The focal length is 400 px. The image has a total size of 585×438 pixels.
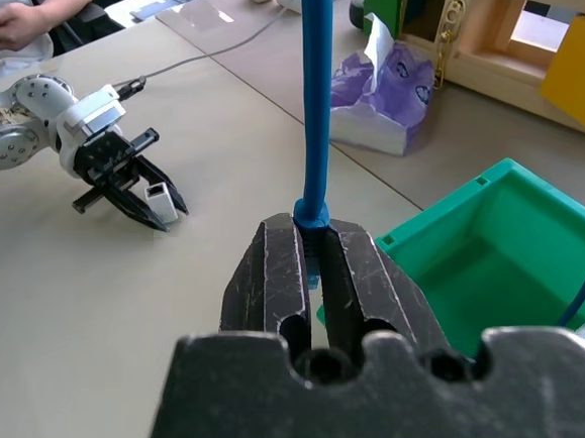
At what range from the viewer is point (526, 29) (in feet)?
1.597

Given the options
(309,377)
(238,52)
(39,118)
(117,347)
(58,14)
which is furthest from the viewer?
(58,14)

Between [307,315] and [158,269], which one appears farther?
[158,269]

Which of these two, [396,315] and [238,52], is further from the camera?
[238,52]

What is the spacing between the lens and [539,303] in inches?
11.73

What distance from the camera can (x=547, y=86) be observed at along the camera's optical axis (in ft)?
1.291

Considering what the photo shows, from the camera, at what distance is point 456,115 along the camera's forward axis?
17.84 inches

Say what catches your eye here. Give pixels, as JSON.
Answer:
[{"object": "blue cable", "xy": [316, 100]}]

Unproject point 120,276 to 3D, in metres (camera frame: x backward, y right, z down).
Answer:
(-0.346, -0.151, 0.050)

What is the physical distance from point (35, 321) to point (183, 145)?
230 mm

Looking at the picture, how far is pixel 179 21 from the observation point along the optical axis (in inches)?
25.81

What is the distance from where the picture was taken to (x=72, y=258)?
14.23 inches

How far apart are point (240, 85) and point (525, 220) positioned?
37.2 centimetres

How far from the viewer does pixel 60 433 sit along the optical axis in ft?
0.865

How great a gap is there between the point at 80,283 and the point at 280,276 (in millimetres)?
329

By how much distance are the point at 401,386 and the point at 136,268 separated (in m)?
0.334

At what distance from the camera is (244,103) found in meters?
0.496

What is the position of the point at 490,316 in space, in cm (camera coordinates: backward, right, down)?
(-30.0, 14.6, 7.2)
